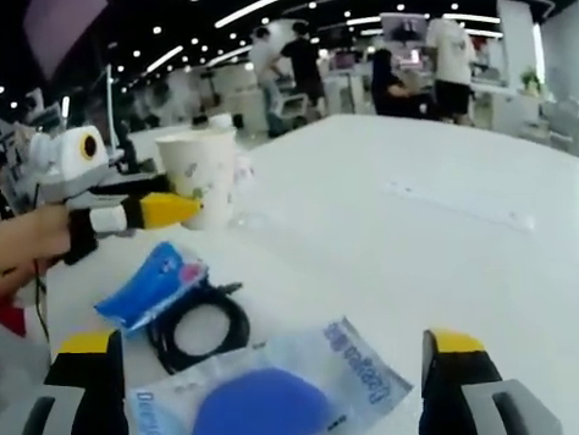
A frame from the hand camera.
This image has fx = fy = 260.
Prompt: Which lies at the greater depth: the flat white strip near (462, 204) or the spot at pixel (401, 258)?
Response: The flat white strip near (462, 204)

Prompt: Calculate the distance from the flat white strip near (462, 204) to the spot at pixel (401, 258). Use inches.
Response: Approximately 6.9 in

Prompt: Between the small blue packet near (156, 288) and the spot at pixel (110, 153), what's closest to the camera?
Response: The small blue packet near (156, 288)

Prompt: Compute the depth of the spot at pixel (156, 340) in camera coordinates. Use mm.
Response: Approximately 228 mm

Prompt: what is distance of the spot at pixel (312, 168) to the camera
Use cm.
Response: Approximately 57.5 cm

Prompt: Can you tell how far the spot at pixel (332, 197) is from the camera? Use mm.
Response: Approximately 444 mm

